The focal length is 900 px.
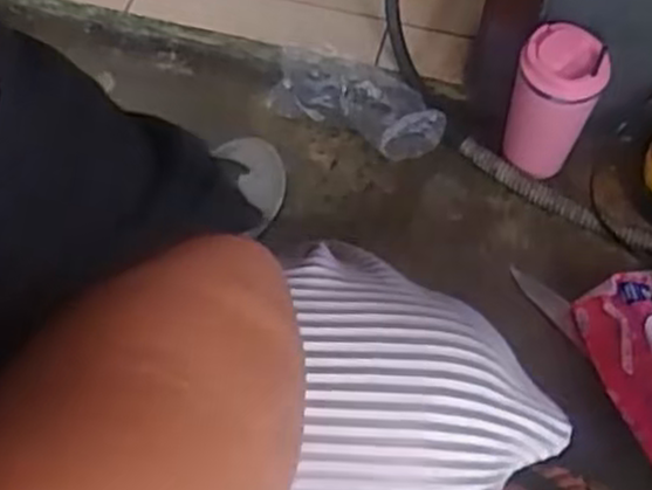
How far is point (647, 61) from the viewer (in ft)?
2.78

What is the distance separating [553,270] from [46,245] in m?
0.76

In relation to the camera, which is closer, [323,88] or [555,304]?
[555,304]

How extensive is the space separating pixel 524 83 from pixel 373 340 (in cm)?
50.9

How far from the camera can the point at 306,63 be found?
3.247 ft

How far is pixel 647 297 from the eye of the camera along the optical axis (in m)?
0.80

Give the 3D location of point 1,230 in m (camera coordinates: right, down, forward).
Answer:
(-0.072, -0.004, 0.205)

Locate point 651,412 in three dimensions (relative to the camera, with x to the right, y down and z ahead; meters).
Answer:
(0.284, 0.146, 0.781)

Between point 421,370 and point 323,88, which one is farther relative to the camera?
point 323,88

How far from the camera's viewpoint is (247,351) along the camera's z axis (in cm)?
21.9

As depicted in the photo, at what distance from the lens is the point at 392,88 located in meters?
0.97

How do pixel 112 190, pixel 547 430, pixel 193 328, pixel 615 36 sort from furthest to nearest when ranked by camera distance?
pixel 615 36 > pixel 547 430 > pixel 112 190 > pixel 193 328

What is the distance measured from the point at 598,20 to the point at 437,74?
0.655 feet

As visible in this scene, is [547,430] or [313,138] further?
[313,138]

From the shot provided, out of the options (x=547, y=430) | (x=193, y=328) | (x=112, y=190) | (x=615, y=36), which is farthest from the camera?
(x=615, y=36)

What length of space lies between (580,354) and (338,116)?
35.9 cm

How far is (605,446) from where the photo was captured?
2.789ft

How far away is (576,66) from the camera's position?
2.677 feet

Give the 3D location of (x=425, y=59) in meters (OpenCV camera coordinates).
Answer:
(0.110, -0.206, 0.974)

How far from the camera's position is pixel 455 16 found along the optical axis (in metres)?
1.00

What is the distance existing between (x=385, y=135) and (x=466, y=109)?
0.347ft

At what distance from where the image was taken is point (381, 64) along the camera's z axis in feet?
3.24

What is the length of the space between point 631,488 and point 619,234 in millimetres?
249
